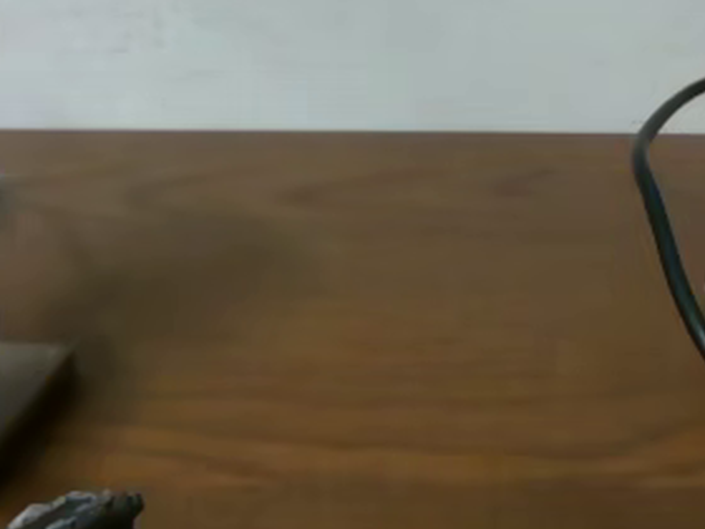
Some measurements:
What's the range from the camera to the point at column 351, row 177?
55.0 cm
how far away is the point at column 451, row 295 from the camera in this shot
42.4 cm
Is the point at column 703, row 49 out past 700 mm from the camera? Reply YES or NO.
NO
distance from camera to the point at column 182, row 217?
52.0 cm
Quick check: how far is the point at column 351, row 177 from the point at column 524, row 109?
13.8 cm
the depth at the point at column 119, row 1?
59.3 cm
